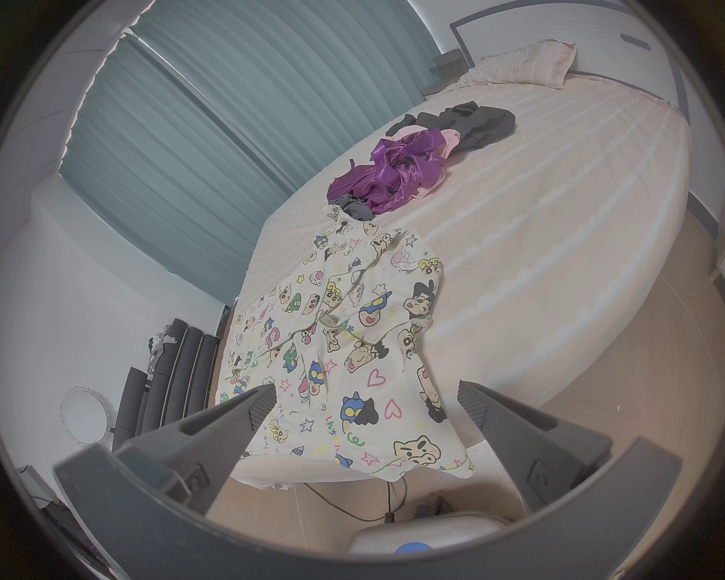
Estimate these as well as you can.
What is the depth value of the spot at [418, 145]? Report lengths in feet. Don't use digits.
=> one foot
Of the spot at [397, 221] and the spot at [196, 406], which one is farther from the camera?
=> the spot at [196, 406]
how far is the spot at [192, 341] from the spot at [196, 406] in real life
Report lengths in feet. Don't use digits.
=> two feet
Along the viewing direction, how far away is the spot at [192, 341]? Report lengths in feet. Don't use digits.
=> five feet
what is distance of the spot at [343, 150] to the camera
Report lengths in feet. Don't use digits.
=> five feet
